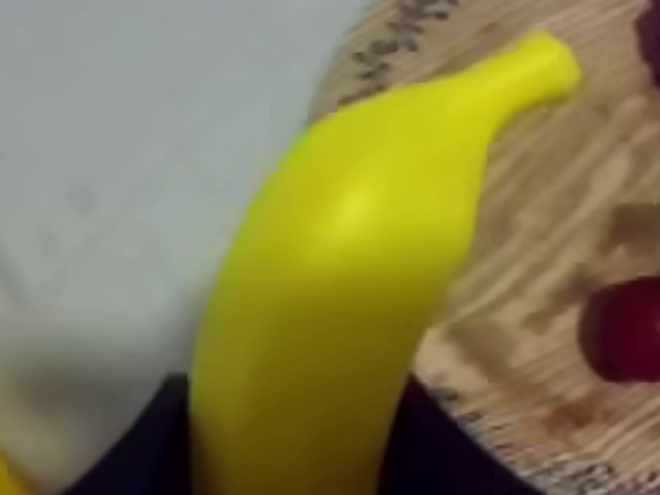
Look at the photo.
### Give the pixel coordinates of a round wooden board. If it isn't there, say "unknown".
x=520, y=269

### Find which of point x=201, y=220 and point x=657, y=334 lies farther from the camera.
point x=201, y=220

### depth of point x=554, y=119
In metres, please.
0.362

